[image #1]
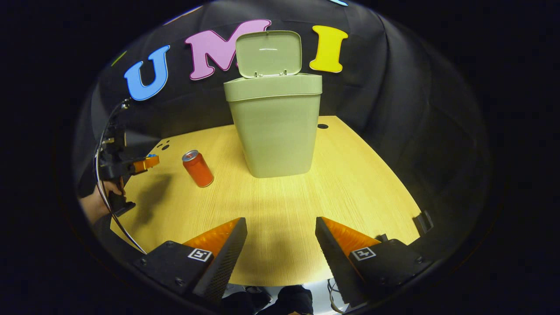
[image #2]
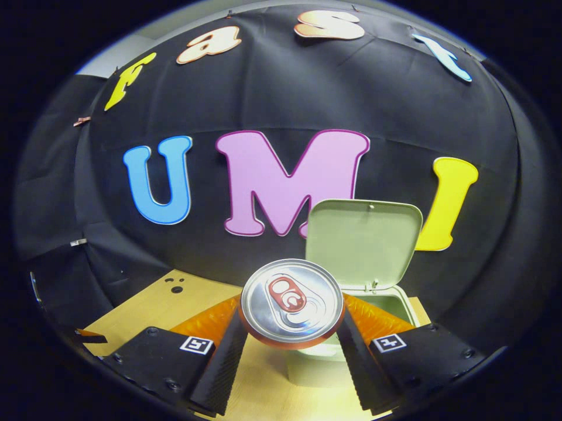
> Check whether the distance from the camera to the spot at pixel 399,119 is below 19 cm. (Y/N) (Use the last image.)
N.
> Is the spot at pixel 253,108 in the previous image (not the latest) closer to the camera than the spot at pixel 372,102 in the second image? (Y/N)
Y.
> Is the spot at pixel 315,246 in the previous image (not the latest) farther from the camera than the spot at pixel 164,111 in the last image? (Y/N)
N.
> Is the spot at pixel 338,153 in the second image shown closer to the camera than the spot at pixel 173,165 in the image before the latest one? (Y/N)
Y.
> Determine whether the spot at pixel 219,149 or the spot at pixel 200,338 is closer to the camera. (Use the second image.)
The spot at pixel 200,338.
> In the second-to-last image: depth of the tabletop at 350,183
35.3 cm.
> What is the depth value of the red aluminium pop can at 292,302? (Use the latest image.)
8.2 cm.
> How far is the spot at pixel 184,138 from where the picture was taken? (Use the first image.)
65.2 cm.
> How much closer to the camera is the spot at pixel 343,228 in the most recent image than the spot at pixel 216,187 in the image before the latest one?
9.7 cm.
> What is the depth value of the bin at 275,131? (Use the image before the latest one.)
29.4 cm.
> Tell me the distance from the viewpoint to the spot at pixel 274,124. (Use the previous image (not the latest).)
28.1 cm.
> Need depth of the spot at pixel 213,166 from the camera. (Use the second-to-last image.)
45.1 cm.
